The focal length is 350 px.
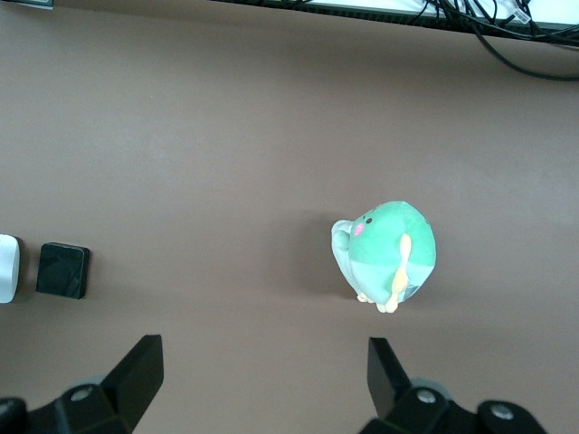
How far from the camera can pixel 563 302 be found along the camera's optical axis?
0.57 meters

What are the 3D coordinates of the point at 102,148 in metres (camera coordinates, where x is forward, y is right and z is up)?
(0.569, -0.310, 0.114)

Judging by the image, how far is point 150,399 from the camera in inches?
5.45

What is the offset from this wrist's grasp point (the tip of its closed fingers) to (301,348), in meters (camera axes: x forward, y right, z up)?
(0.412, 0.027, -0.155)

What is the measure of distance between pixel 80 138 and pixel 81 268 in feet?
0.69

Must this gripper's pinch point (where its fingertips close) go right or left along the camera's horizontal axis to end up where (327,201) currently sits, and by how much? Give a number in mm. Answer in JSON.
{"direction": "right", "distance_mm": 68}

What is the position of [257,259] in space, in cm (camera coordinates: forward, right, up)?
(57.2, -5.6, -6.6)

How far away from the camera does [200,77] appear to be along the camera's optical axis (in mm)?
563

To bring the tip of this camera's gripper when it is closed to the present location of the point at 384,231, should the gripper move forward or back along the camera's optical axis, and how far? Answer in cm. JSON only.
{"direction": "forward", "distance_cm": 23.7}

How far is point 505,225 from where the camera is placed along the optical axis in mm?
565

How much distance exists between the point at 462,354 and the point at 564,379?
17.2cm

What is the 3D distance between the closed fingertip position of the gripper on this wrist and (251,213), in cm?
41.5

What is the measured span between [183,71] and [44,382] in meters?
0.57

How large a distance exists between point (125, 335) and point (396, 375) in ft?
1.89

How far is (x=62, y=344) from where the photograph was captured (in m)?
0.58

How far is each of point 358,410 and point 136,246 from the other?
1.505 ft

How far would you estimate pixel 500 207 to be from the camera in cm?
56.4

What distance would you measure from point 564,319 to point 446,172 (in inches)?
12.27

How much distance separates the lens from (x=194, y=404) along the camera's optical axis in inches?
22.92

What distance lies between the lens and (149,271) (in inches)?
22.66

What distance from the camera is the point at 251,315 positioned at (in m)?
0.58

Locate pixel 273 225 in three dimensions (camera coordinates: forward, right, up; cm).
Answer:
(57.0, -2.9, -1.2)
